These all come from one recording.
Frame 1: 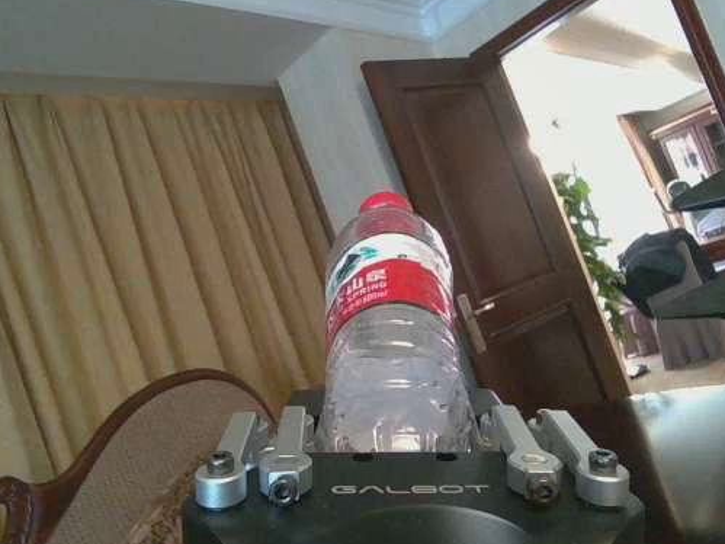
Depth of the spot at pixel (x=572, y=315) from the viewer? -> 2.53 meters.
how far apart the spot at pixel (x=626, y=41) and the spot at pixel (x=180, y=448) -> 2.32 meters.
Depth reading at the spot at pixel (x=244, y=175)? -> 2.90 meters.
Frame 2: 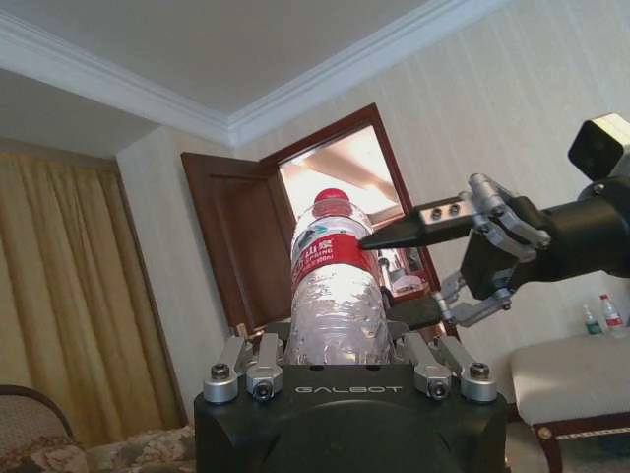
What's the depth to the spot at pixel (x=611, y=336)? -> 1.86 meters.
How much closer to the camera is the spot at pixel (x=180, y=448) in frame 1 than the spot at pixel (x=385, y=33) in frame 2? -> 0.71 meters.
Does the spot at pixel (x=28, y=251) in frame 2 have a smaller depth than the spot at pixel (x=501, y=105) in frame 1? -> Yes.
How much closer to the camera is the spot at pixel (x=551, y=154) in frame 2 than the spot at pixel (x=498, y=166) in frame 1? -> 0.45 meters.
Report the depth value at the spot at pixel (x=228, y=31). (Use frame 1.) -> 2.18 meters.
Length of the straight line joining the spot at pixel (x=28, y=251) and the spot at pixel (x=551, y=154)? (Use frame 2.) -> 2.92 meters.
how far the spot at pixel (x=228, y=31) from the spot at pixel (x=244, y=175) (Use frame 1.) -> 0.84 meters.
